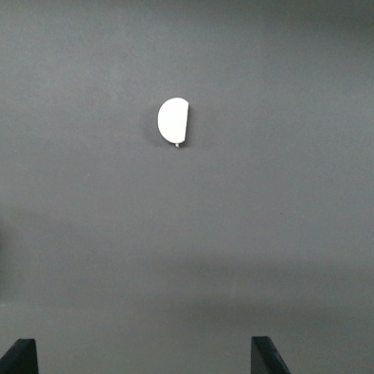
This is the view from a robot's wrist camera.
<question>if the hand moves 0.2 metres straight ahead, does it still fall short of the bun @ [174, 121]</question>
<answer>yes</answer>
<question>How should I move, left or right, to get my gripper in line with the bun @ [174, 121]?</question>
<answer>right</answer>
